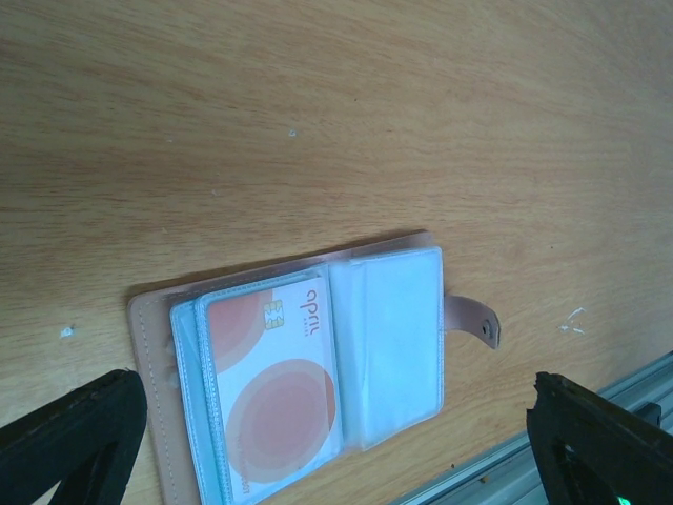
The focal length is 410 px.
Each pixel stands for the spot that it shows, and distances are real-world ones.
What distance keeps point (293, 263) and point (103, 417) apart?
0.110m

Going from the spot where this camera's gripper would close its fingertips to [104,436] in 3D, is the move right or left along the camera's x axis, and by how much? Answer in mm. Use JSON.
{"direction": "left", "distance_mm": 45}

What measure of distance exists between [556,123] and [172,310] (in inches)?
11.73

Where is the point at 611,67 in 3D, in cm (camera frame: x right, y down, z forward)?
(23.7, -15.5, 34.8)

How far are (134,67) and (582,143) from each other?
330 millimetres

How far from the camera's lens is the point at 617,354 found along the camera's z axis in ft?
1.353

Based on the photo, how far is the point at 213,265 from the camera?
0.164 meters

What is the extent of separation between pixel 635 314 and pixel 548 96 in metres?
0.278

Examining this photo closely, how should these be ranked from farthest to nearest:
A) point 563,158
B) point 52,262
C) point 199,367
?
1. point 563,158
2. point 199,367
3. point 52,262

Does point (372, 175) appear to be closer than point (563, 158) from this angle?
Yes

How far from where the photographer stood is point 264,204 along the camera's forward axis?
0.174 metres

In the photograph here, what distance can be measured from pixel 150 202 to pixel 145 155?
1.7 centimetres

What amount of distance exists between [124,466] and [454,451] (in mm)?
238

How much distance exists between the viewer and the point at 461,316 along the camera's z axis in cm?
24.1

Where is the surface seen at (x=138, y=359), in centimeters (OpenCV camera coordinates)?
(-7.0, 4.0, 14.7)

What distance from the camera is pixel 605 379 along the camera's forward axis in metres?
0.401

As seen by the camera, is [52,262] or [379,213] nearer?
[52,262]

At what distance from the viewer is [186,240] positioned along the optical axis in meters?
0.157

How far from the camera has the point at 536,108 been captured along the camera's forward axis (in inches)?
11.31

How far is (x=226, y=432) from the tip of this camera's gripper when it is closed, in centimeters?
8.7

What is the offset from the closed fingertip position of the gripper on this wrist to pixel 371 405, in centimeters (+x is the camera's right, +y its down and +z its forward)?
(1.9, 4.4, 10.9)

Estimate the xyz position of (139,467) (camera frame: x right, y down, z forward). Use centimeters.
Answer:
(-7.4, 8.3, 15.5)

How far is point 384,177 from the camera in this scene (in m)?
0.212

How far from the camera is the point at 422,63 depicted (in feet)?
0.722

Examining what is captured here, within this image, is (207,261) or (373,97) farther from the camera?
(373,97)

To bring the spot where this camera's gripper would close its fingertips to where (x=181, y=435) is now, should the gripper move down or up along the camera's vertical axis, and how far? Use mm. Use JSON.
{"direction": "down", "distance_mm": 38}

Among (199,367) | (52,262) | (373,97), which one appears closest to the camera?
(52,262)
